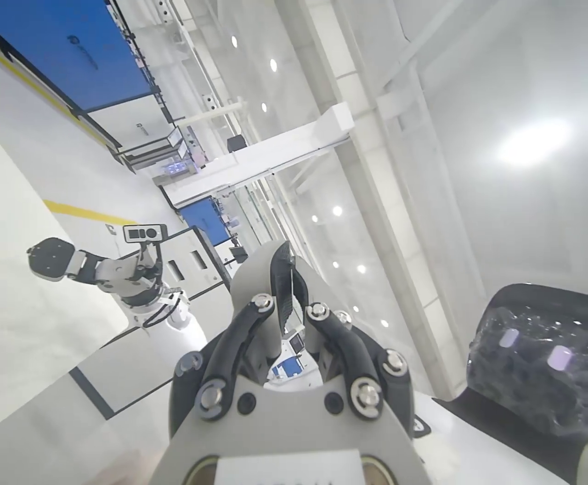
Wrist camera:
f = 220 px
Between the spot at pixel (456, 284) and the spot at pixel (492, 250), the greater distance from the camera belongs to the spot at pixel (456, 284).
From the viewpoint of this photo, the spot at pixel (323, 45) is two hundred fifty centimetres away.
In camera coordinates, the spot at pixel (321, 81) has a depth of two hundred ninety-two centimetres.
